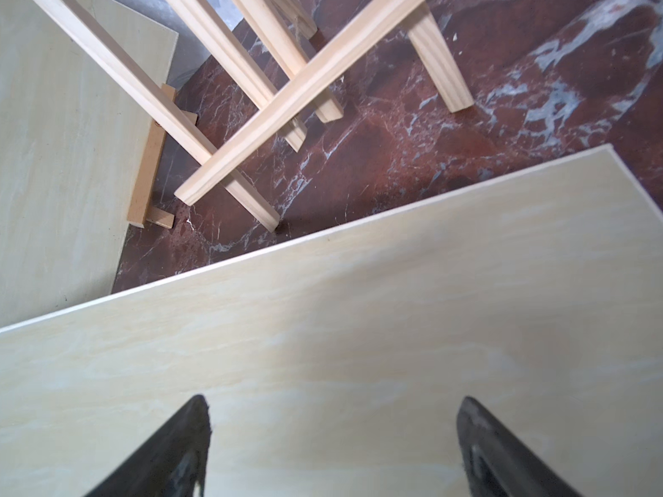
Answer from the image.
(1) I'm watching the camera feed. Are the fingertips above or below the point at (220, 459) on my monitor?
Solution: above
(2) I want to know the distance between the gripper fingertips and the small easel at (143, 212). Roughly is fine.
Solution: 381 mm
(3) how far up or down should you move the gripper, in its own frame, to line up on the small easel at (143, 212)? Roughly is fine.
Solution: down by 43 mm
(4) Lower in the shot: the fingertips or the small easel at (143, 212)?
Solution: the fingertips
